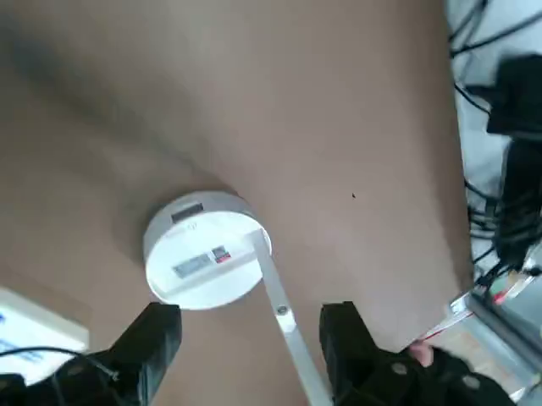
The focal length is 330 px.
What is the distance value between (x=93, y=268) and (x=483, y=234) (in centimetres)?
54.5

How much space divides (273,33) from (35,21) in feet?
0.51

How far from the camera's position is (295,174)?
331 mm

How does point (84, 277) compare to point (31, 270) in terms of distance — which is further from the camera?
point (84, 277)

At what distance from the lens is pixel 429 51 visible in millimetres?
313

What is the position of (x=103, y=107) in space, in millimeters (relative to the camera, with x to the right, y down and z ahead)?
(-123, -72, 236)

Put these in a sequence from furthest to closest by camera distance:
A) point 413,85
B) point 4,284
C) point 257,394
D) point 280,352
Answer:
point 257,394 > point 280,352 > point 413,85 > point 4,284

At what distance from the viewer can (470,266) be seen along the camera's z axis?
1.892 ft

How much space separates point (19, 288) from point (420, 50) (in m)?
0.42

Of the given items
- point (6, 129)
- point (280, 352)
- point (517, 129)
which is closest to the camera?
point (6, 129)

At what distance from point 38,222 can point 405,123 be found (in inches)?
14.02

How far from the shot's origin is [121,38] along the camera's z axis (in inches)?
8.61

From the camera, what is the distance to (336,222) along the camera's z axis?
38.9 cm

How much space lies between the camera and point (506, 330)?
22.25 inches

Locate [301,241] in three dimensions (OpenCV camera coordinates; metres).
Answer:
(0.033, 0.041, 0.385)

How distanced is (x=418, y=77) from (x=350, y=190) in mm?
134

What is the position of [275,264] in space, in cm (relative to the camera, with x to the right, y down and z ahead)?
(0.2, 6.9, 38.8)

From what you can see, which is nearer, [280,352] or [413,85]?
[413,85]

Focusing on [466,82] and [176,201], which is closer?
[176,201]

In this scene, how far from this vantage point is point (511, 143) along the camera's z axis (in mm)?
456

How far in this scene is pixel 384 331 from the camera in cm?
58.5

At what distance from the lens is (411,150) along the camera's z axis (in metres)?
0.37

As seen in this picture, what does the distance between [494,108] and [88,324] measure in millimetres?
491
